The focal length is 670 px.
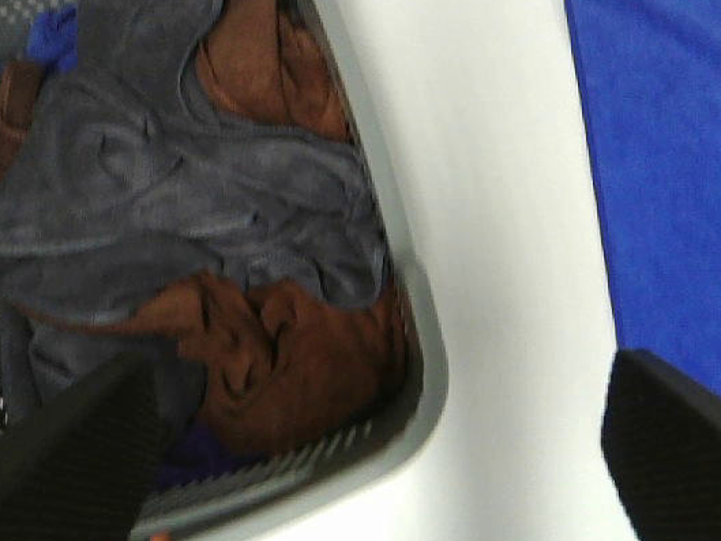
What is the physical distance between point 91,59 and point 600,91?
35.7 centimetres

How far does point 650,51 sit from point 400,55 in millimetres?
184

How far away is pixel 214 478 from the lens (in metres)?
0.389

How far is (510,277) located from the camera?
0.466m

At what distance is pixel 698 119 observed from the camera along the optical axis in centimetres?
47.1

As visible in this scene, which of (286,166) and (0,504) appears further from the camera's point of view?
(286,166)

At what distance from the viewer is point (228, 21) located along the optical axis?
0.453 meters

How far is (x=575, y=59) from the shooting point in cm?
48.5

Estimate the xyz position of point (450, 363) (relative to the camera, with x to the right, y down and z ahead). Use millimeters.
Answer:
(61, 63, 461)

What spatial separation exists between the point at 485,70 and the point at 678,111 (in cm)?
14.0

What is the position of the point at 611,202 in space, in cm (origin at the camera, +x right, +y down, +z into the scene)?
(17.6, -4.8, 46.7)

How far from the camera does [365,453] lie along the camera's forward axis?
29.4 cm

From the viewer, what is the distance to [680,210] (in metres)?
0.462

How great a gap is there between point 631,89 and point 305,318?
0.939 feet

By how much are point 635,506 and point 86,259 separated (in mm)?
381

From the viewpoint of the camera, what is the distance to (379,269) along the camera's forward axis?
434mm

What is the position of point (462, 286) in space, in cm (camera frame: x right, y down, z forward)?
(7.1, 1.1, 46.7)

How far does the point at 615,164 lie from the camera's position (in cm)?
47.0

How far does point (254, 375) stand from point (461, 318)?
14.4 cm

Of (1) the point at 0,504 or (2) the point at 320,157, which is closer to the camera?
(1) the point at 0,504
